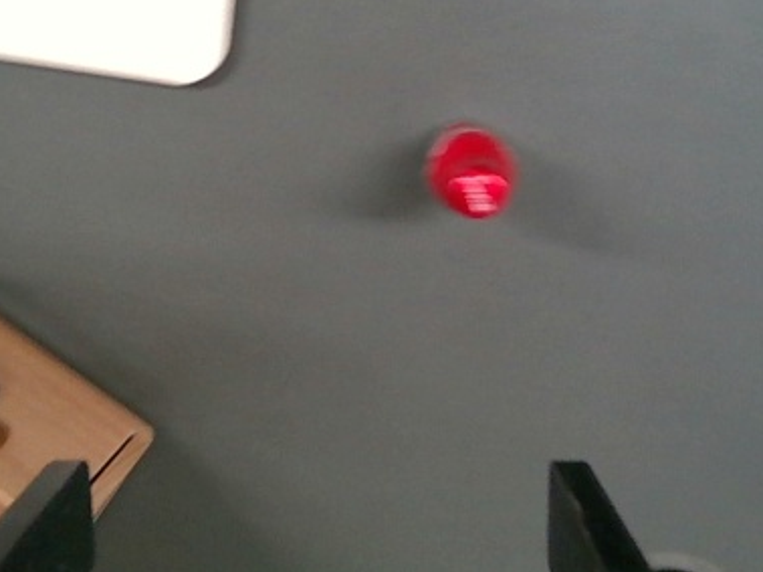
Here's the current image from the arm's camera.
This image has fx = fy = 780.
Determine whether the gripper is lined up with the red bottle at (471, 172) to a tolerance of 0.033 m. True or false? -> false
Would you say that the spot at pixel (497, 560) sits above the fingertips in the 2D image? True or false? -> False.
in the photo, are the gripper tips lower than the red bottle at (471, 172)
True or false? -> True.
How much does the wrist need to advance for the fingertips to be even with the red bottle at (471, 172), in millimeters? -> Roughly 262 mm ahead of the tips.
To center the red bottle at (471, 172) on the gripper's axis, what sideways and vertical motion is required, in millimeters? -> The gripper should go 66 mm right and 39 mm up.
